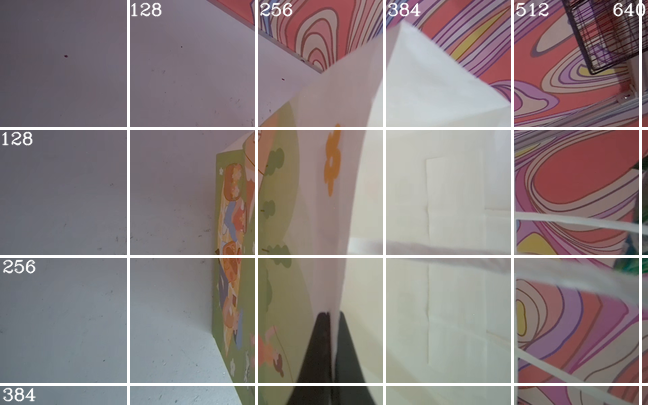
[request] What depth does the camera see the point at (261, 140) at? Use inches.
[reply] 5.8 inches
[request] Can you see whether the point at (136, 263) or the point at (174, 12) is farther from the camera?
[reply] the point at (174, 12)
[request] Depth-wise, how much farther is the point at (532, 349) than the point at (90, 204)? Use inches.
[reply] 16.1 inches
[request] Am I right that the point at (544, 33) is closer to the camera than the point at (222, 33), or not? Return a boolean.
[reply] false
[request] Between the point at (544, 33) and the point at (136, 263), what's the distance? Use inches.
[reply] 33.4 inches
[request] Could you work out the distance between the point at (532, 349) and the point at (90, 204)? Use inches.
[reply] 40.7 inches
